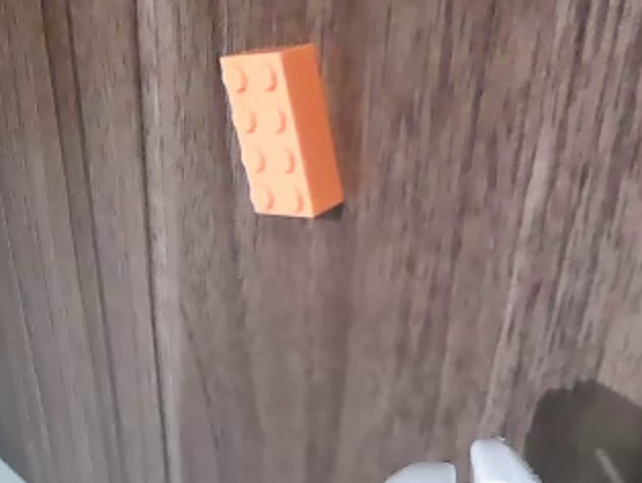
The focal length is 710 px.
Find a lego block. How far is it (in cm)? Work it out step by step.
Pixel: (281, 129)
Edges: (267, 49), (297, 216)
Apparent span = √((297 - 267)² + (216 - 49)²) = 170 px
True span ≈ 3.4 cm
Distance = focal length × true span / apparent span = 710 × 3.4 / 170 = 14.2 cm
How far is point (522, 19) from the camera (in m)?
0.117
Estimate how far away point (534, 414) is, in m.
0.139
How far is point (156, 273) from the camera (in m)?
0.206
